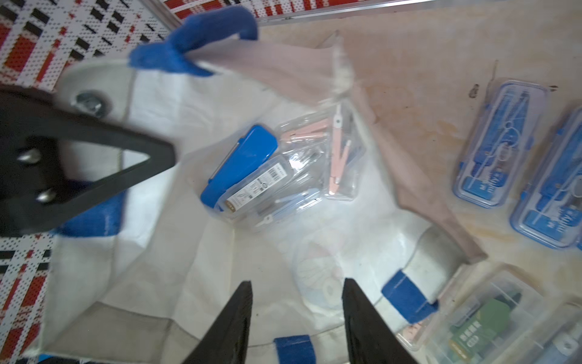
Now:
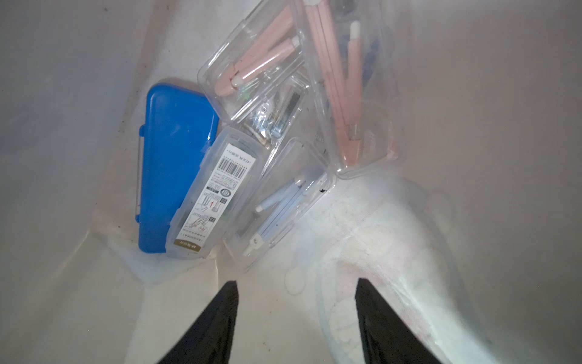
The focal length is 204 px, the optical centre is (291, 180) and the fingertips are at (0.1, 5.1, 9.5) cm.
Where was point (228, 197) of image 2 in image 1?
[264, 188]
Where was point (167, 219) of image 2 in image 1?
[225, 187]
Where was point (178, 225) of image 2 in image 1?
[231, 193]
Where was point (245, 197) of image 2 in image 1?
[271, 192]
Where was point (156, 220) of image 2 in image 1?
[219, 186]
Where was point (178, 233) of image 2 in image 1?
[229, 197]
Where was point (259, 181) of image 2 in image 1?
[282, 187]
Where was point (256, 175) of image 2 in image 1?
[282, 183]
